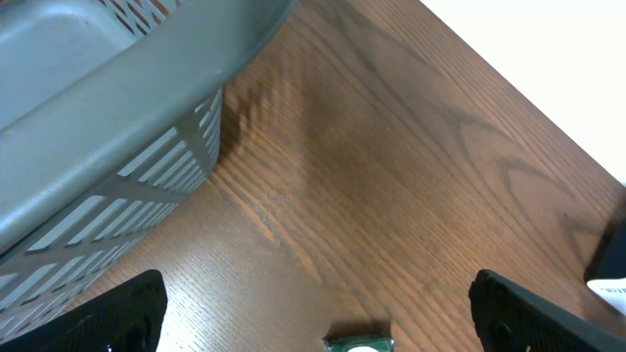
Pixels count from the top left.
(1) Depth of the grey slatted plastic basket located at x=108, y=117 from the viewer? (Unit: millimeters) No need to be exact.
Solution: 79 millimeters.
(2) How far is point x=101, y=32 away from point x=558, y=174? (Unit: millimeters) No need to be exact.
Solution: 557 millimeters.
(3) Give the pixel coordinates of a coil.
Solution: Coil not found.
